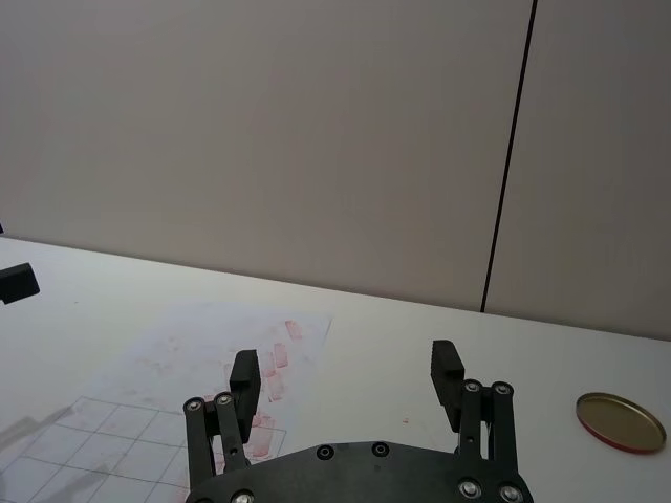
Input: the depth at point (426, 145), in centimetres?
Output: 47.5 cm
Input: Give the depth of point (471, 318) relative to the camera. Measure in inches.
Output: 20.6 in
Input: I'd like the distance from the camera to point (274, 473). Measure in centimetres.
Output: 9.8 cm
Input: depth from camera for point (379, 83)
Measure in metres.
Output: 0.461 m
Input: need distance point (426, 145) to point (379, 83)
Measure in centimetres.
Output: 8.8 cm
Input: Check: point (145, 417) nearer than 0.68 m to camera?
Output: yep
